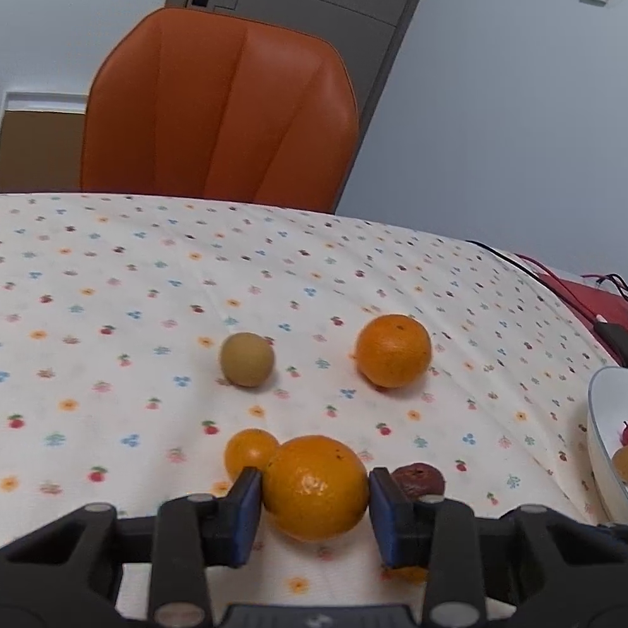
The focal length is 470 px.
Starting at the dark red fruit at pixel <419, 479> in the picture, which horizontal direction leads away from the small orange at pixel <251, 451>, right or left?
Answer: right
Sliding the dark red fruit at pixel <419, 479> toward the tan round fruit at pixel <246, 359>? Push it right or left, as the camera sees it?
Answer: left
